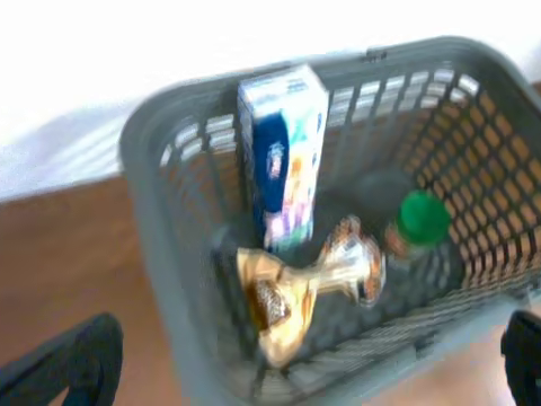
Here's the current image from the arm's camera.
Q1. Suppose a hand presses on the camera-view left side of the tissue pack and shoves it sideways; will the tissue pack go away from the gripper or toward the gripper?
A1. toward the gripper

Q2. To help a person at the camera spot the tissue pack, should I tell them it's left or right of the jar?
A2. left

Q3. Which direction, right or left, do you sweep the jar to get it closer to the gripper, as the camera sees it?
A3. left

